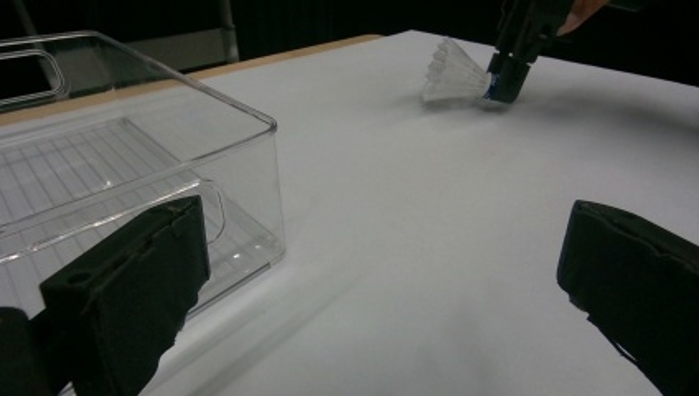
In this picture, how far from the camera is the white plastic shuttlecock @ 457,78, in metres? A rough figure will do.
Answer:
0.35 metres.
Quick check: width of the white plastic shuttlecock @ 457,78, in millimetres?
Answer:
53 millimetres.
